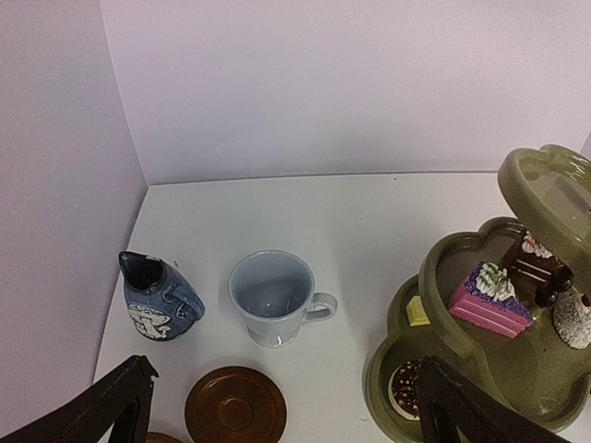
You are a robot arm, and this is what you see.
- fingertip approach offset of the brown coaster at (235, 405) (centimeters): 12
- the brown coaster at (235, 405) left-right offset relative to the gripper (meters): left by 0.06
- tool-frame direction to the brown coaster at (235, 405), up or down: down
